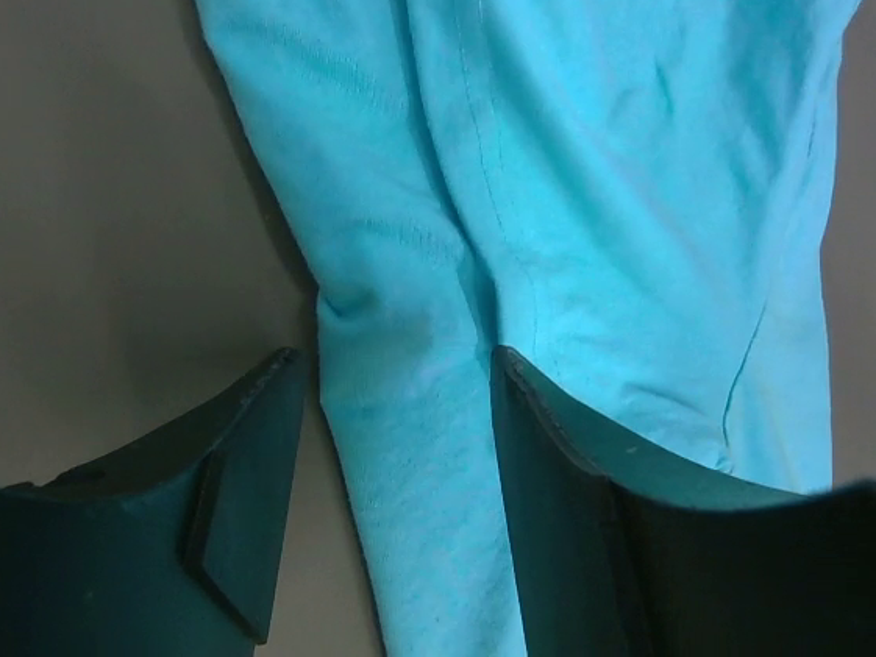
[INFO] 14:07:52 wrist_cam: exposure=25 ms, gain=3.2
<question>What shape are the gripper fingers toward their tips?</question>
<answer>They taper, getting narrower toward their tips.</answer>
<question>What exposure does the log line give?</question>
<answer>The log line gives an exposure of 25 ms.</answer>
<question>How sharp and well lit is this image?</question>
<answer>Slightly soft and dimly lit</answer>
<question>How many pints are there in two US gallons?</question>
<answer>There are 16 US pints in two US gallons.</answer>
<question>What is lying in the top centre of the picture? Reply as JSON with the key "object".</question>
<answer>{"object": "turquoise cloth"}</answer>
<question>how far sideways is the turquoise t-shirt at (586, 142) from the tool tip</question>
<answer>0.049 m right.</answer>
